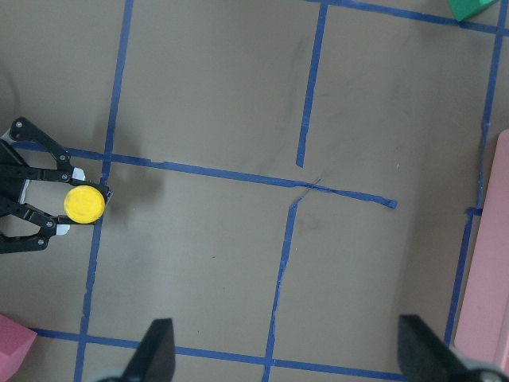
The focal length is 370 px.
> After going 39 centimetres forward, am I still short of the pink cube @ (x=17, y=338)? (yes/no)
No.
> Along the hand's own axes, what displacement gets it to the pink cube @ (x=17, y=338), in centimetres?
It's 30.5 centimetres left, 14.9 centimetres down and 26.8 centimetres forward.
